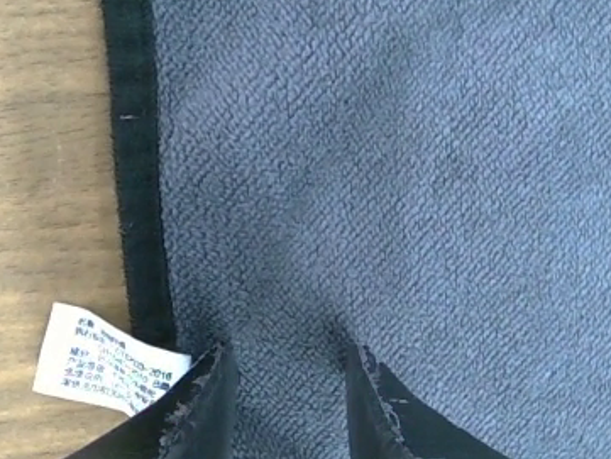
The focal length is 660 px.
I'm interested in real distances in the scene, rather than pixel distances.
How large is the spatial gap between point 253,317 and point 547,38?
0.087 metres

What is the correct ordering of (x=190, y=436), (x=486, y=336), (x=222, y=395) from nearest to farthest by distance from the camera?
(x=190, y=436) < (x=222, y=395) < (x=486, y=336)

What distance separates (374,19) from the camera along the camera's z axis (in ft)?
0.455

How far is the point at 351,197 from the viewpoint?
0.143m

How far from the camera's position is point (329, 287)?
0.476 ft

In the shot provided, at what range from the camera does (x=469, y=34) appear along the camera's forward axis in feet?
0.464

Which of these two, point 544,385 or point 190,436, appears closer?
point 190,436

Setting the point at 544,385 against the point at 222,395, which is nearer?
the point at 222,395

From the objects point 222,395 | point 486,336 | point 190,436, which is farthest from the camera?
point 486,336

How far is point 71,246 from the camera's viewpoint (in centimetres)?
14.2

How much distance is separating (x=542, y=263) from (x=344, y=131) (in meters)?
0.055

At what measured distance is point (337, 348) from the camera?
148mm

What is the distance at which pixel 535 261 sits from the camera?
0.497 feet

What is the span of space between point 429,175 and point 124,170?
0.213 feet

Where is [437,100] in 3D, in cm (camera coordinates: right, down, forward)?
(2.8, -2.7, 14.3)

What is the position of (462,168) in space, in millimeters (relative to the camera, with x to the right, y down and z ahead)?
(34, -13, 146)

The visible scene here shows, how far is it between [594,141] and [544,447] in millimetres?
74

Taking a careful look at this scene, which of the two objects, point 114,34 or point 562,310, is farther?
point 562,310

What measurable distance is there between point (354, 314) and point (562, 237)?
5.1cm

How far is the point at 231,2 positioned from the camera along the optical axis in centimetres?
13.5

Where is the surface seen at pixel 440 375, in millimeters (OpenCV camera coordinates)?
(32, 34, 153)

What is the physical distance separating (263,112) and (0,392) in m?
0.087

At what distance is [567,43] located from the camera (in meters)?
0.144
